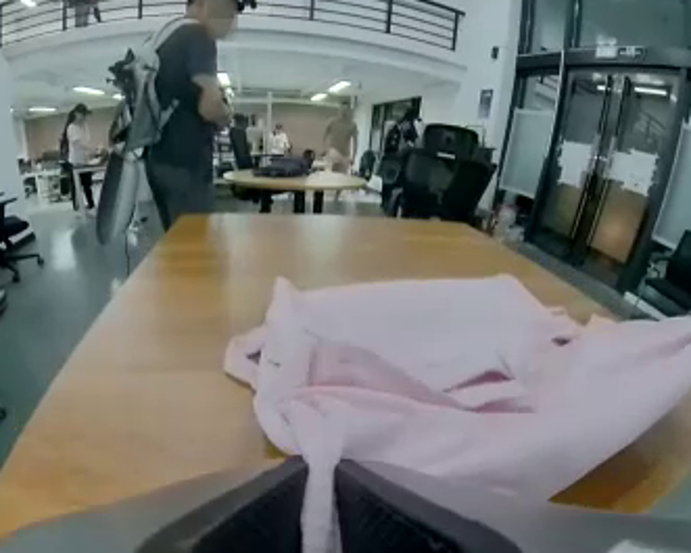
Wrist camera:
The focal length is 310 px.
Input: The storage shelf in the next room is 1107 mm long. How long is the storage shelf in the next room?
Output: The storage shelf in the next room is 1107 mm long.
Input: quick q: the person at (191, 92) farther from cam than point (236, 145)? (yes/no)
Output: No
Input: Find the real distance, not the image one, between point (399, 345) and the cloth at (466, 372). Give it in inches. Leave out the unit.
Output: 3.2
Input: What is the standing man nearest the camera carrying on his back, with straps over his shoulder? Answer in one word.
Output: Backpack
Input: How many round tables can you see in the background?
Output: There is one round table in the background.
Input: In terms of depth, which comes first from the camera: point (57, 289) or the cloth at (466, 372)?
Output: cloth at (466, 372)
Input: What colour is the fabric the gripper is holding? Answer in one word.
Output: Pink
